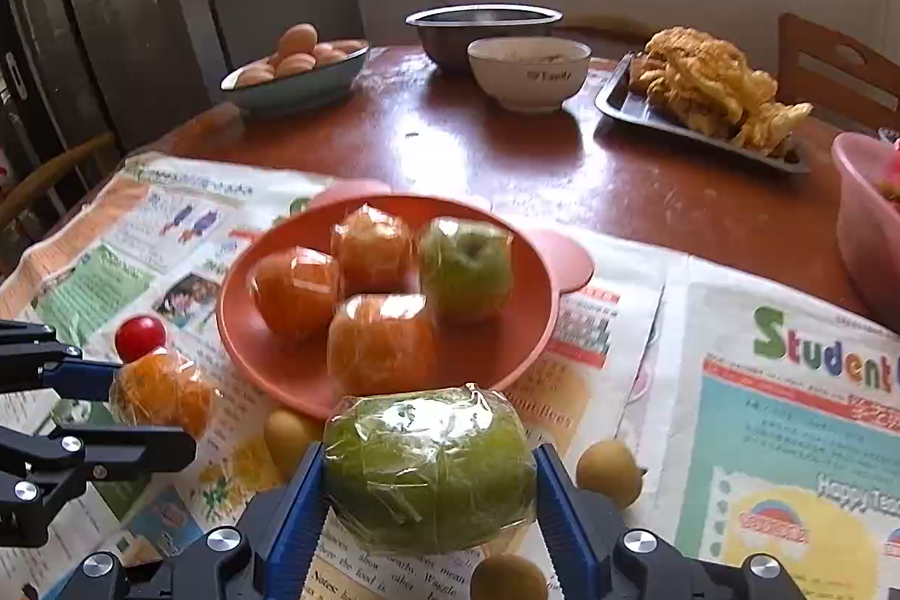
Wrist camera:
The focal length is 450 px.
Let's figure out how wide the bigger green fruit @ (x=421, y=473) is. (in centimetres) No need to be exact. 5 centimetres
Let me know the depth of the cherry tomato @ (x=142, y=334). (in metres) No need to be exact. 0.20 metres
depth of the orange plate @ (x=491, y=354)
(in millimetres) 178 millimetres
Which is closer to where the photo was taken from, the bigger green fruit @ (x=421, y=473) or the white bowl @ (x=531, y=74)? the bigger green fruit
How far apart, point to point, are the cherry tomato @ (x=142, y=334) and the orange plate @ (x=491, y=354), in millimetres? 173 millimetres
